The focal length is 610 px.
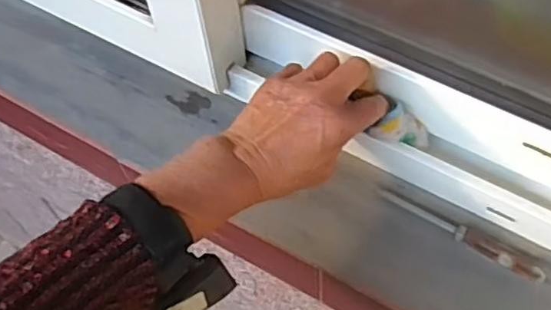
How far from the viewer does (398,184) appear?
1.637 feet

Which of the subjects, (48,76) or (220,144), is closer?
(220,144)

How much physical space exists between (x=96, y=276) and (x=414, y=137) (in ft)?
0.845

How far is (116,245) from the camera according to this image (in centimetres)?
36.1

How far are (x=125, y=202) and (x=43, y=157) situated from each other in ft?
1.073

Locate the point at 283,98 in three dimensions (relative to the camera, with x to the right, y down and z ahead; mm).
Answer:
(6, -40, 436)

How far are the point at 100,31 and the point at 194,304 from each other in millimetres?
309

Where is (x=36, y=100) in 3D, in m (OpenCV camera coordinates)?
(-0.214, -0.050, 0.582)

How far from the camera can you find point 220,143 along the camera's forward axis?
423mm

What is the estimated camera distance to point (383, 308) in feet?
1.566

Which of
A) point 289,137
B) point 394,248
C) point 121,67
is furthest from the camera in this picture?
point 121,67

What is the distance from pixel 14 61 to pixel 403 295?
1.379ft

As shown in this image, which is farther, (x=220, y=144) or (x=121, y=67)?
(x=121, y=67)

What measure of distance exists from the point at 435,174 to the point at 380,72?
0.309ft

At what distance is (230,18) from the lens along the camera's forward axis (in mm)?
502

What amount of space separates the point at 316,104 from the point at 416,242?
141mm

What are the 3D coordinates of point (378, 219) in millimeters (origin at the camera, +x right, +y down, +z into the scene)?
(82, 51, 482)

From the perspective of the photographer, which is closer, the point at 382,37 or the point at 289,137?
the point at 289,137

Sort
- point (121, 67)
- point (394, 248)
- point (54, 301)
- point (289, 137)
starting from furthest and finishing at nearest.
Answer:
1. point (121, 67)
2. point (394, 248)
3. point (289, 137)
4. point (54, 301)

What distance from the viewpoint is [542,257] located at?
461 mm

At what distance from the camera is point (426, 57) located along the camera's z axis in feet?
1.549

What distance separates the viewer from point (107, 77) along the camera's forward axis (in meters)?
0.589

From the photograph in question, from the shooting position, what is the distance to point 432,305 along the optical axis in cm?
46.1
